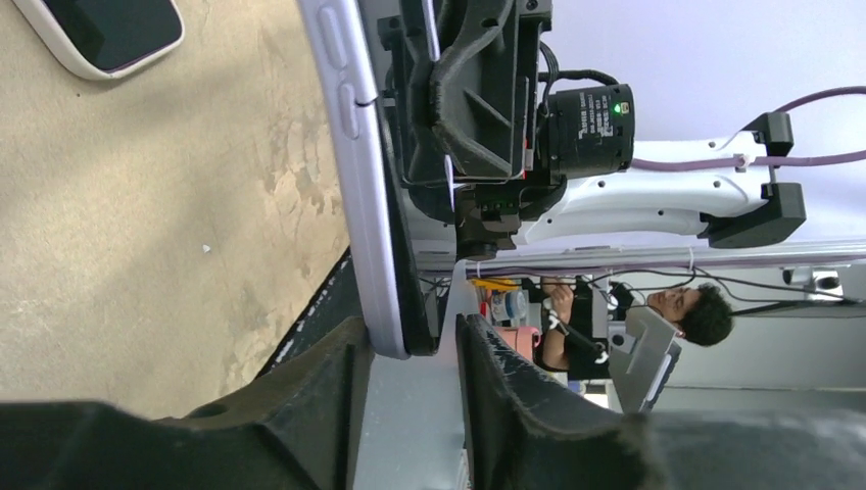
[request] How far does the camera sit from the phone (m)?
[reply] 0.201
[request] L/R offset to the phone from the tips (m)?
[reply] left: 0.146
